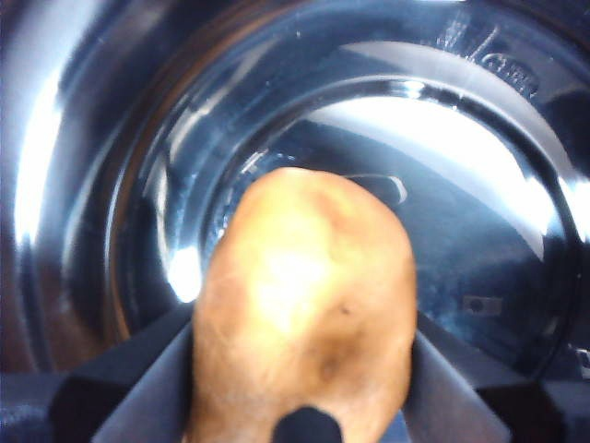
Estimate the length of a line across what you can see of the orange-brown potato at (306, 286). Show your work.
Actual span ≈ 5.0 cm
Edges: (300, 406), (312, 172)
Span in the image = √((312 - 300)² + (406 - 172)²) = 234 px
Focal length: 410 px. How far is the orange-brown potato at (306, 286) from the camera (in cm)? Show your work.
Depth = focal length × actual span / span in the image = 410 × 5.0 / 234 = 8.8 cm
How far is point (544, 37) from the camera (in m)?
0.133
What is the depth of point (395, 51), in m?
0.148
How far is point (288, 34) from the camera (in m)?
0.138
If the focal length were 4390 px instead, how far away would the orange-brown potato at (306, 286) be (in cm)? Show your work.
Depth = focal length × actual span / span in the image = 4390 × 5.0 / 234 = 93.8 cm
